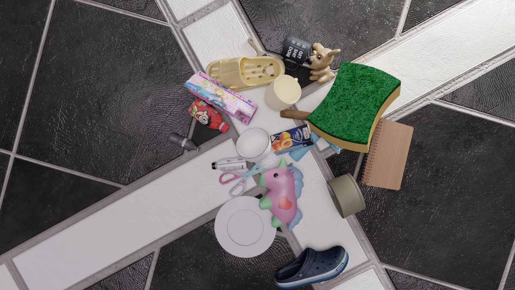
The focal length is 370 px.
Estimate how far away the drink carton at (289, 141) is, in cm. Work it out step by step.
Edges: (271, 146), (310, 133)
True span ≈ 13.2 cm
Apparent span = sqrt((310 - 271)^2 + (146 - 133)^2) = 41 px
Depth = focal length * true span / apparent span = 370 * 13.2 / 41 = 119.1 cm
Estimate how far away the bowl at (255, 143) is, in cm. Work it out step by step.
Edges: (235, 145), (271, 145)
True span ≈ 11.4 cm
Apparent span = 271 - 235 = 36 px
Depth = focal length * true span / apparent span = 370 * 11.4 / 36 = 117.2 cm
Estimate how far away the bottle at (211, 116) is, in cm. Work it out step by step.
Edges: (191, 104), (227, 129)
True span ≈ 14.4 cm
Apparent span = sqrt((227 - 191)^2 + (129 - 104)^2) = 44 px
Depth = focal length * true span / apparent span = 370 * 14.4 / 44 = 121.1 cm
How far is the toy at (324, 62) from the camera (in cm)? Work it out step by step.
Edges: (328, 48), (318, 83)
True span ≈ 11.6 cm
Apparent span = sqrt((328 - 318)^2 + (83 - 48)^2) = 36 px
Depth = focal length * true span / apparent span = 370 * 11.6 / 36 = 119.2 cm
